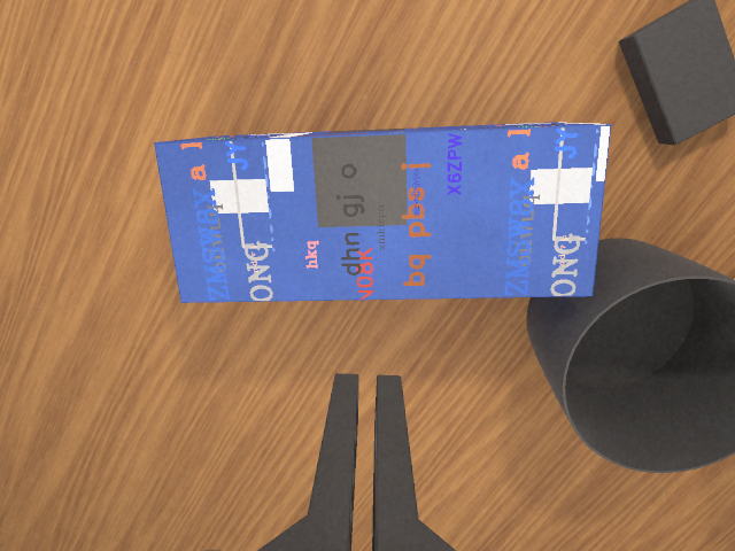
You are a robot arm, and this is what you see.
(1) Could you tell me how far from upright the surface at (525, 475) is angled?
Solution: 90 deg
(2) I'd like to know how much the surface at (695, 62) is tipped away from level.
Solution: 0 deg
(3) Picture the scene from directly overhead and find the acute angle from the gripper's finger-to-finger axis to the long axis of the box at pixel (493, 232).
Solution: 4 deg
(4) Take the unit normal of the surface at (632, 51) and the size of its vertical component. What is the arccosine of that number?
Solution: 90 deg
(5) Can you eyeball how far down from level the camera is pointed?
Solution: 72 deg
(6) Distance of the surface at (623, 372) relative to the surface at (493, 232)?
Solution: 6.9 in
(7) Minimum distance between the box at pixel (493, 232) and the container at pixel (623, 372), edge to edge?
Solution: 0.3 in
